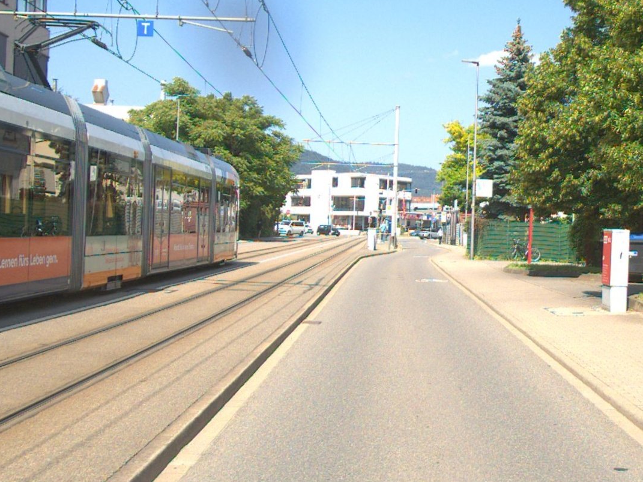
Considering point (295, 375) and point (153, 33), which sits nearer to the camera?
point (295, 375)

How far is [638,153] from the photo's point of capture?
17642 mm

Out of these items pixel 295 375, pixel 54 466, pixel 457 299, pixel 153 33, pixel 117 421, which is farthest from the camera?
pixel 457 299

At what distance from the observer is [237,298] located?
1865 cm

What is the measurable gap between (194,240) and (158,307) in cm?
991

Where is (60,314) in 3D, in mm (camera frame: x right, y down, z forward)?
(-3729, 1005, 14422)

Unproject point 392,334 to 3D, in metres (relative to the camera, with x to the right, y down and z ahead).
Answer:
(1.05, 1.31, 14.35)

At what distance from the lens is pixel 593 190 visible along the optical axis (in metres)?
29.3

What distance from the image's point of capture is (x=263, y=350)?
1142 centimetres

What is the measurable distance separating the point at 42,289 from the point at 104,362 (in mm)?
5722

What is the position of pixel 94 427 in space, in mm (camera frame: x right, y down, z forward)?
(-1534, 1208, 6803)

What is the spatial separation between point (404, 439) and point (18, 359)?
4432 millimetres

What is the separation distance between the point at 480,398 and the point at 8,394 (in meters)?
4.03

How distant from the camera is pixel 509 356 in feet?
38.5

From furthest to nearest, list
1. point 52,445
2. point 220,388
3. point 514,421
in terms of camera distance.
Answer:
point 220,388, point 514,421, point 52,445

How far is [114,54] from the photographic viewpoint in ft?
74.6

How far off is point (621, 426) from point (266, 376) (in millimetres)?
3913

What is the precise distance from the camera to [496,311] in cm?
1833

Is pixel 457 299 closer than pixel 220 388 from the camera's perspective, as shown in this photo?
No

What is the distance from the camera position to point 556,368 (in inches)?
426

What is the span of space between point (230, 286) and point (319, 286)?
7.75 feet

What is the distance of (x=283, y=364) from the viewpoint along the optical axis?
1112cm

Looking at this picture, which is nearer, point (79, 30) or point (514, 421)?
point (514, 421)
